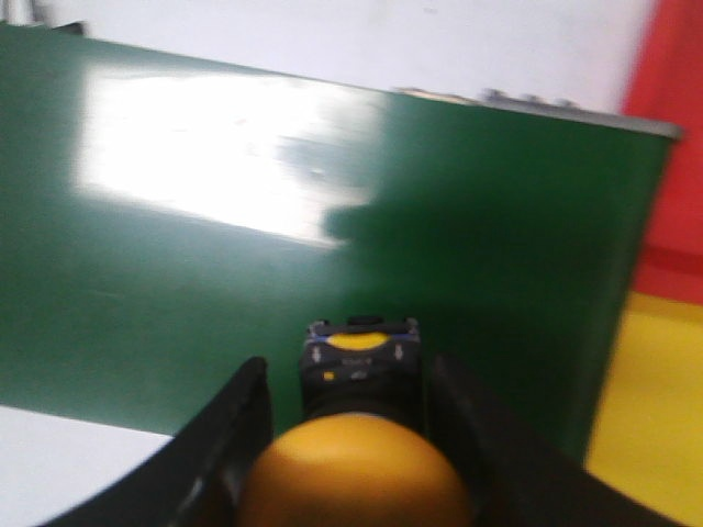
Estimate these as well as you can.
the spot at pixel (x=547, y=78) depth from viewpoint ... 11 in
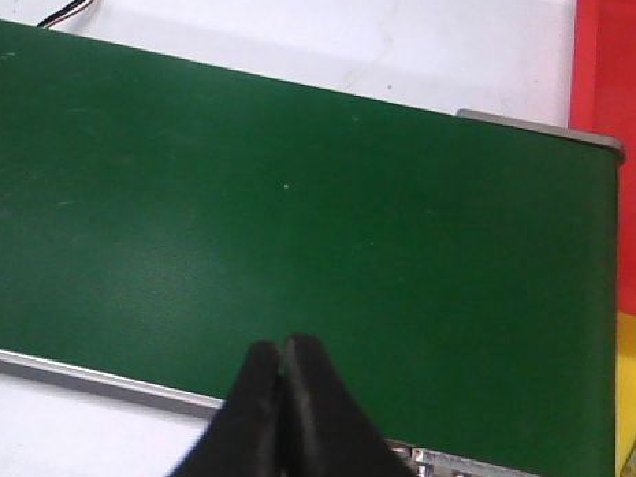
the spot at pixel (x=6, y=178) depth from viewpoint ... 11 in
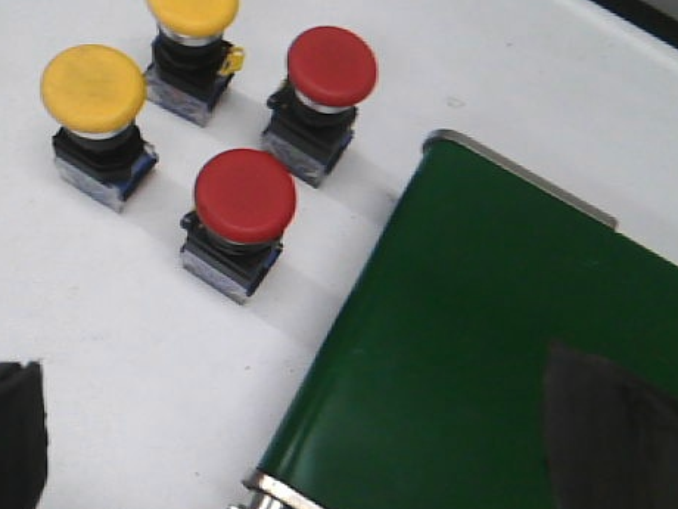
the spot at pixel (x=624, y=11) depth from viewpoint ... 18 in
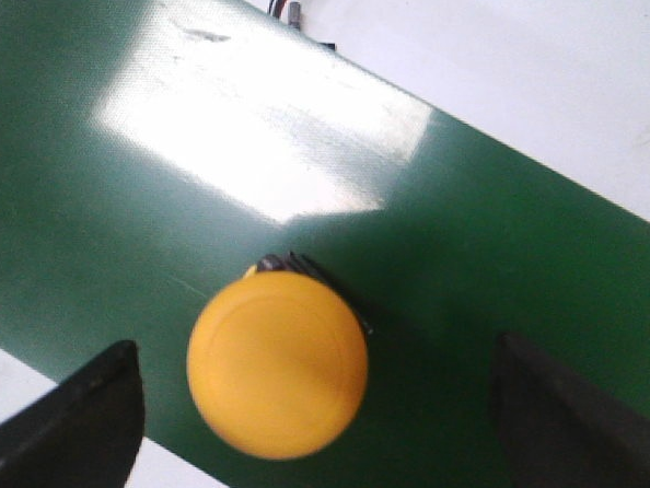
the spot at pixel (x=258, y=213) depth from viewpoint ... 7 in
